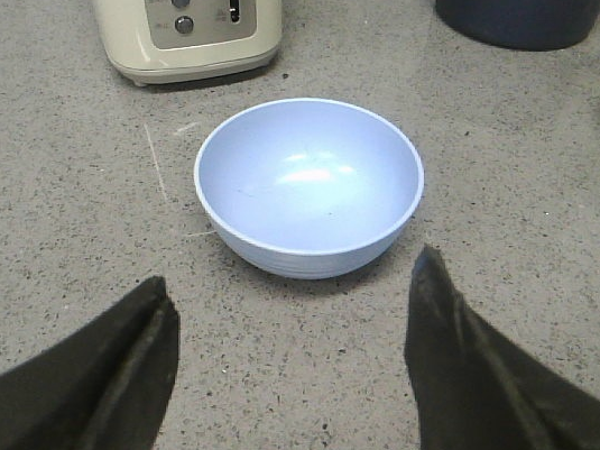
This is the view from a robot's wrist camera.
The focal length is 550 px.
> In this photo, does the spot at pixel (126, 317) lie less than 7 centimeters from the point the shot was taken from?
no
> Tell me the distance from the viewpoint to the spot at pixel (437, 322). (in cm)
10.2 centimeters
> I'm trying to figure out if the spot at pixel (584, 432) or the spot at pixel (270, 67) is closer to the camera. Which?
the spot at pixel (584, 432)
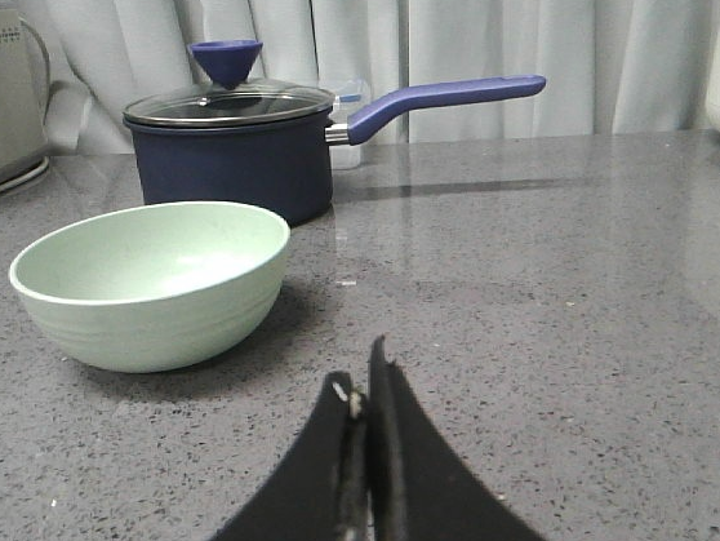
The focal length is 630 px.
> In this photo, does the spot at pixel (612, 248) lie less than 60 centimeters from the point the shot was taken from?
yes
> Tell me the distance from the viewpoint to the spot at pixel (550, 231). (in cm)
45.0 centimeters
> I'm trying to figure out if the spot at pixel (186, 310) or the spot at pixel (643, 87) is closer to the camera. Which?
the spot at pixel (186, 310)
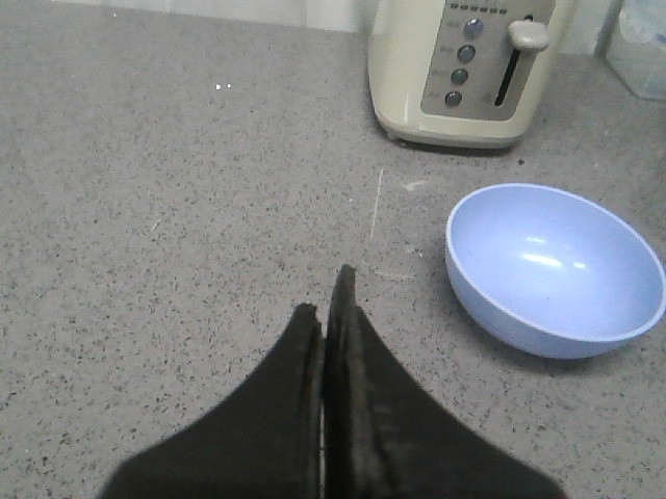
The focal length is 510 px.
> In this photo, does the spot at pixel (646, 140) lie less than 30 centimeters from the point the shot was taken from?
no
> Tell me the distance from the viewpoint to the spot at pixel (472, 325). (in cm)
34.3 centimeters
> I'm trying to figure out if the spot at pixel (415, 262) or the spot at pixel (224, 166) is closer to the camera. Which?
the spot at pixel (415, 262)
